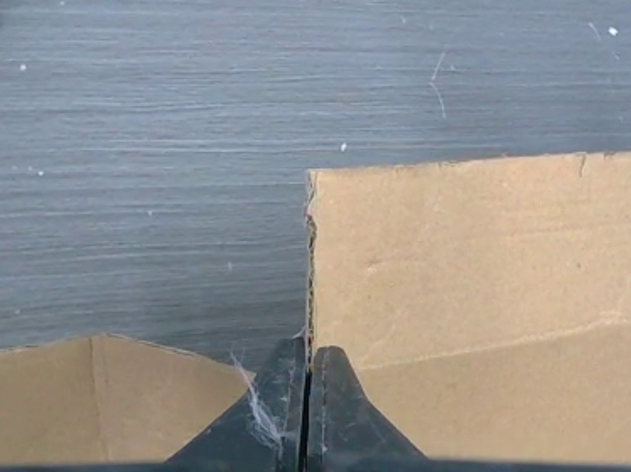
What's the range from the camera to the spot at pixel [211, 63]? Measure in metres. No need to be exact. Format: JSON
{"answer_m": 0.44}
What's the range from the camera to the spot at pixel [613, 427]? Measure in metres. No need to be exact. Format: JSON
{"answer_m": 0.25}
What's the range from the camera to the spot at pixel [388, 103]? Measure in metres. No need to be exact. Format: JSON
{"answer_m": 0.46}
What's the range from the camera to the spot at pixel [73, 226]? Measure in metres. No need to be exact. Format: JSON
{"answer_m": 0.37}
What's the range from the camera to the spot at pixel [120, 75]? Measure in metres. No need to be exact. Format: JSON
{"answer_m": 0.42}
What's the range from the camera to the spot at pixel [593, 147]? Measure in metres. No need to be exact. Format: JSON
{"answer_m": 0.48}
